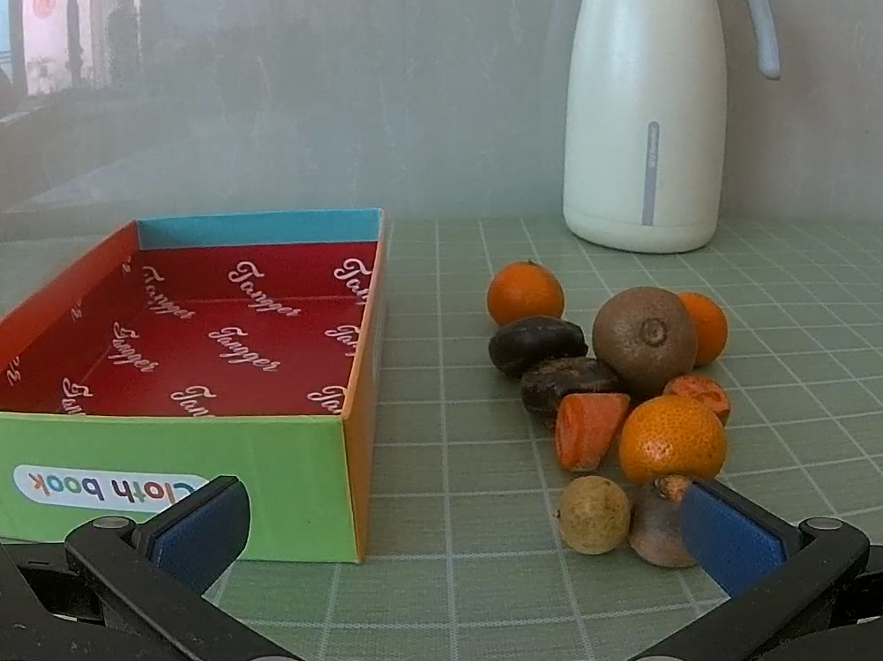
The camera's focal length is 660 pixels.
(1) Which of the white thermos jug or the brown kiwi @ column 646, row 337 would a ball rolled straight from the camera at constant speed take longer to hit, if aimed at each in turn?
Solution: the white thermos jug
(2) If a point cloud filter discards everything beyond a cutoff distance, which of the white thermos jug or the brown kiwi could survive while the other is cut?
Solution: the brown kiwi
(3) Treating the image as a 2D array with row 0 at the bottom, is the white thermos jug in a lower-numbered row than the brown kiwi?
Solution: no
